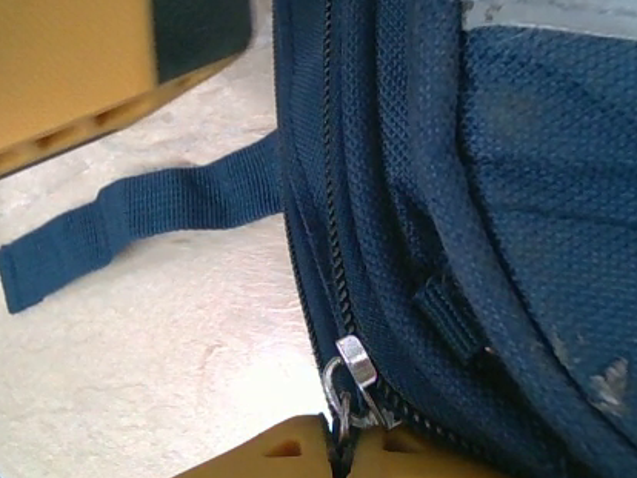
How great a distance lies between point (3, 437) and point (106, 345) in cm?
6.0

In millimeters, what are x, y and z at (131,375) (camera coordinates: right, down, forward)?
(-62, 46, 203)

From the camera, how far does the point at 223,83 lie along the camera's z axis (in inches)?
7.99

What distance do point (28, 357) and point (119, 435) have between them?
5.2 cm

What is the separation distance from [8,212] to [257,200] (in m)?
0.115

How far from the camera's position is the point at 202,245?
197 mm

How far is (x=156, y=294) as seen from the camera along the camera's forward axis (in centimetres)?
20.3

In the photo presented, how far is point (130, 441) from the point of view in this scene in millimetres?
200

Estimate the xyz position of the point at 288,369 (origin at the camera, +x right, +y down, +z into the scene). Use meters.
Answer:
(-0.009, 0.038, 0.177)

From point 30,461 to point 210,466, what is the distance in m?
0.177

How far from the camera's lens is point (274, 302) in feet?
0.598

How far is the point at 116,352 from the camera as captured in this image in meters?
0.207

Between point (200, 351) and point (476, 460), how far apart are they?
13.0 centimetres

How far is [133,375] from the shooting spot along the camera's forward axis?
8.00 inches

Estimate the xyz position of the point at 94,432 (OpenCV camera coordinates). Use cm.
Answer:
(-7.6, 6.6, 20.8)

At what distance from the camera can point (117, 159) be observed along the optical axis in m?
0.219

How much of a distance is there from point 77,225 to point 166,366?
6.1cm

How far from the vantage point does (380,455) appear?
0.254 feet
